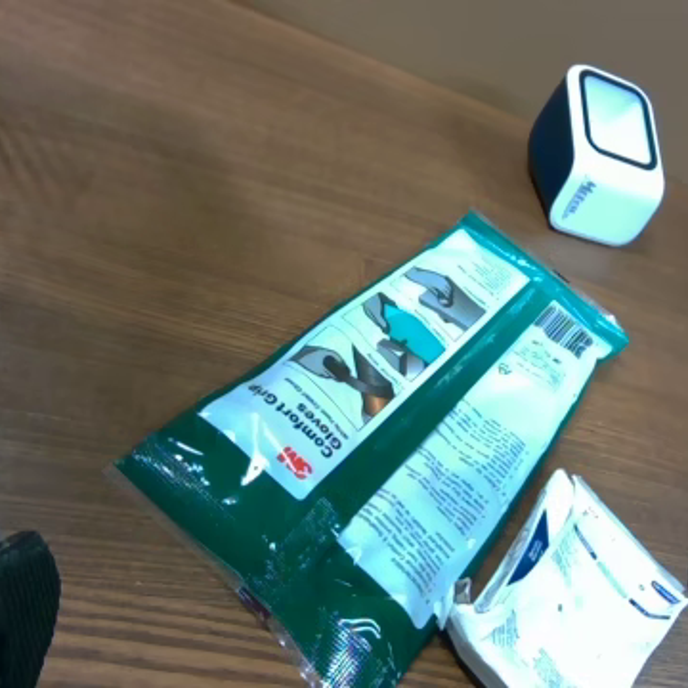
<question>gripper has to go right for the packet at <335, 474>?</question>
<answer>no</answer>
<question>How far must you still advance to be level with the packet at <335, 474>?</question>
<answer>Something like 5.8 inches.</answer>
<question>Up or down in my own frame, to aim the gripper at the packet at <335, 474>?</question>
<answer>You'd move down.</answer>
